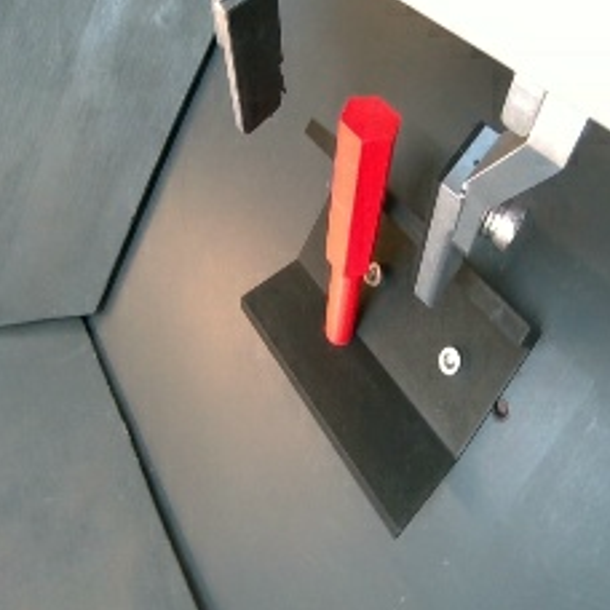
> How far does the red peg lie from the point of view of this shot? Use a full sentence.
The camera is separated from the red peg by 14.6 cm.
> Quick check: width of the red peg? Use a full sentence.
For the red peg, the width is 1.8 cm.
